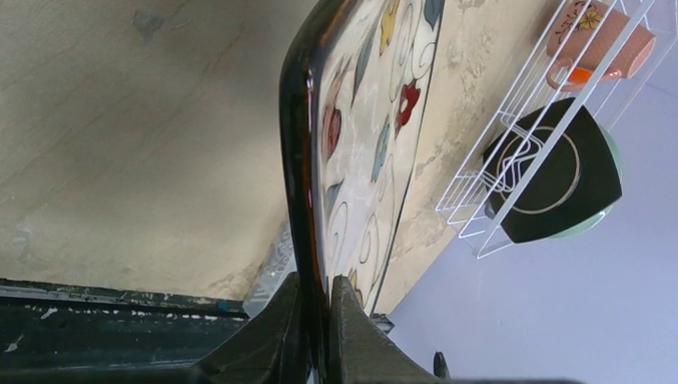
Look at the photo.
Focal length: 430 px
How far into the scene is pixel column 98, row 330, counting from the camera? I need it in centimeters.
Somewhere near 34.4 cm.
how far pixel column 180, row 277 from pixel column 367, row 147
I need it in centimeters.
roughly 28.2 cm
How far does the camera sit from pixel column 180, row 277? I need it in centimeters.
38.1 cm.
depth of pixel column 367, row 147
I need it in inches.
The depth is 6.4 in.
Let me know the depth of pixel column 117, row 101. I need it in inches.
The depth is 10.0 in.
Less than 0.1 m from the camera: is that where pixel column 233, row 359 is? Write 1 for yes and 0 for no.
1
